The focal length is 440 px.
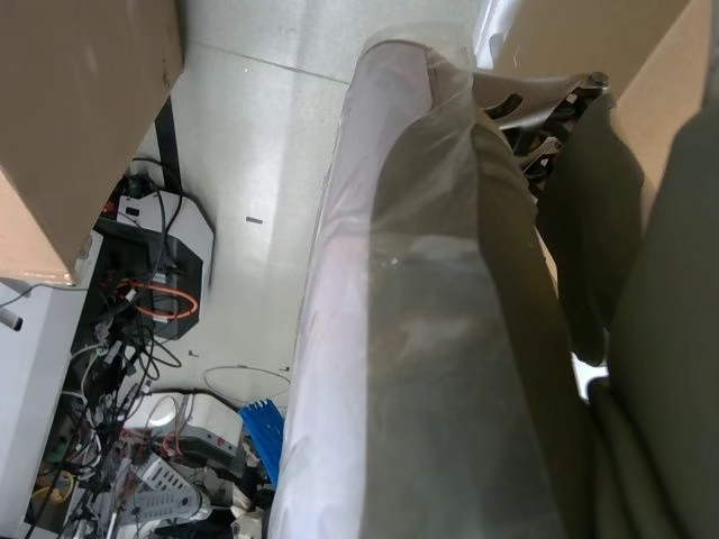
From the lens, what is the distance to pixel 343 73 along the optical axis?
2.246 feet

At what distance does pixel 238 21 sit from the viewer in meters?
0.634

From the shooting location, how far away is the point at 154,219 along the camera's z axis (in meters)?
0.876

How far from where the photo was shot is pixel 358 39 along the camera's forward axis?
2.091ft

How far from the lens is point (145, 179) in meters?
0.893

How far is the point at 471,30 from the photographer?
60.6 centimetres

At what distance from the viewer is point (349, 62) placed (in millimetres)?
667
